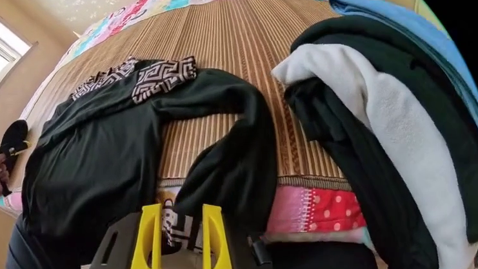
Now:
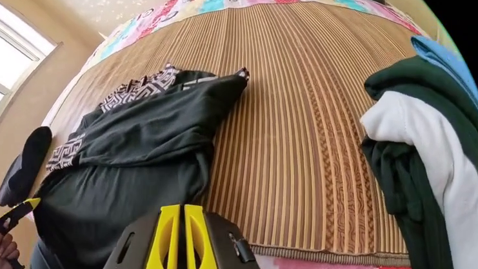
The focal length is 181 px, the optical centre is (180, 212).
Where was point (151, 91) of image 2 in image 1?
[114, 79]
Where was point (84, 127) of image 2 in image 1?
[58, 115]
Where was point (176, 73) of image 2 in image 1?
[135, 63]
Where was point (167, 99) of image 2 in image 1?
[126, 84]
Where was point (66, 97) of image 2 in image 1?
[40, 93]
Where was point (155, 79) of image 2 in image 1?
[118, 69]
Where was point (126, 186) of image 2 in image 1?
[89, 155]
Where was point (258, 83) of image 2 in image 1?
[200, 66]
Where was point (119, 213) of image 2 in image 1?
[83, 177]
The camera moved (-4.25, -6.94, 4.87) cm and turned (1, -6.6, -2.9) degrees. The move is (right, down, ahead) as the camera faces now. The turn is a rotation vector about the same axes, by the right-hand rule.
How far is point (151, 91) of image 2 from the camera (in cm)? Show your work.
Match in image 1: (114, 79)
Lens distortion: too large to triangulate
Depth by eye: about 36.0 cm
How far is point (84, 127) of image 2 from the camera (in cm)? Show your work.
Match in image 1: (58, 115)
Lens distortion: too large to triangulate
Depth by eye: about 44.8 cm
